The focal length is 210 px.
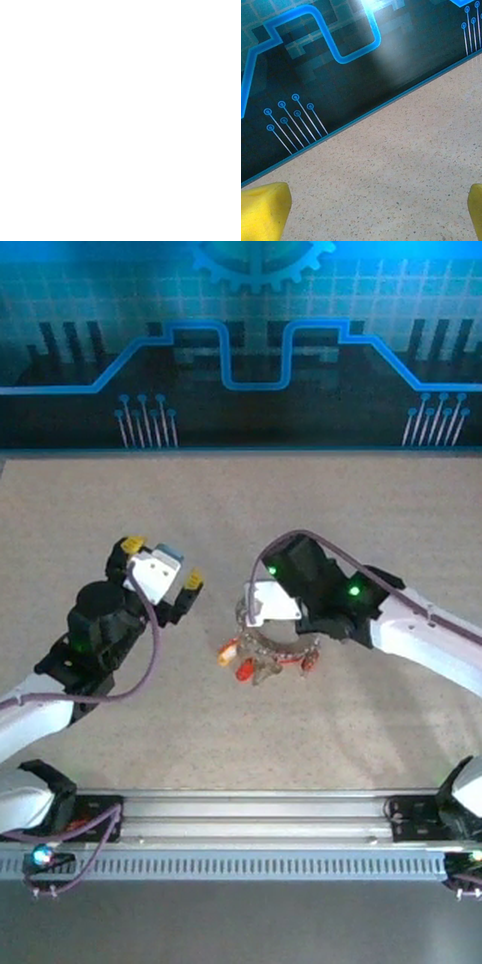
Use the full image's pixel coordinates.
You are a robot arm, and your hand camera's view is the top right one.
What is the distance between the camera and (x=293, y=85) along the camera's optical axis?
50.2cm

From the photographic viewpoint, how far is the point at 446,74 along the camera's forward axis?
568mm

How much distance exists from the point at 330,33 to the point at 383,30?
0.134 meters

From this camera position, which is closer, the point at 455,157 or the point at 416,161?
the point at 455,157

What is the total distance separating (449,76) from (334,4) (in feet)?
1.145

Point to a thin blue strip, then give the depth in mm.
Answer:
[378, 108], 587 mm

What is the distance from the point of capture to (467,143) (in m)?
0.356

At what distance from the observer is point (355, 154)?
1.492 ft

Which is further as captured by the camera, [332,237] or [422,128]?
[422,128]

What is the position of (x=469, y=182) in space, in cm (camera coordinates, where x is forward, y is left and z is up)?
(30.0, -16.4, -9.4)

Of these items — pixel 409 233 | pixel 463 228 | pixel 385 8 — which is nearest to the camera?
pixel 463 228

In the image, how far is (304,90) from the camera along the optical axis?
0.516 m

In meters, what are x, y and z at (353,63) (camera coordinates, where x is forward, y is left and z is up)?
(0.525, 0.019, 0.146)

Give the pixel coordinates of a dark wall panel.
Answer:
[313,56]

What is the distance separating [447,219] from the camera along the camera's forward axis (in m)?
0.273

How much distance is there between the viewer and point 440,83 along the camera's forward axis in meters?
0.545

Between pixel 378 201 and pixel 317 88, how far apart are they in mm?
316

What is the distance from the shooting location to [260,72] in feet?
1.539

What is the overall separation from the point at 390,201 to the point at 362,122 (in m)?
0.250
